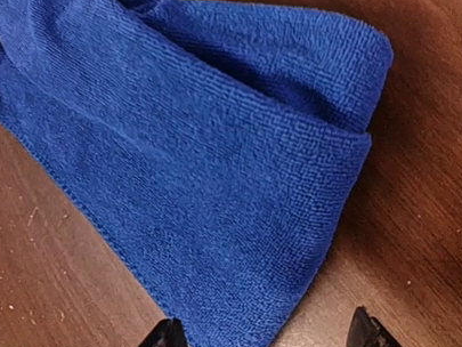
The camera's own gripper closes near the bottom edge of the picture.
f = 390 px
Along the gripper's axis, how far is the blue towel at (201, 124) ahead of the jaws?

Estimated 2.2 inches.

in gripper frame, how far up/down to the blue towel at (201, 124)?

Go 1.5 inches up.

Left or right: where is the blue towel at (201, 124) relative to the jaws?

Left, I think.

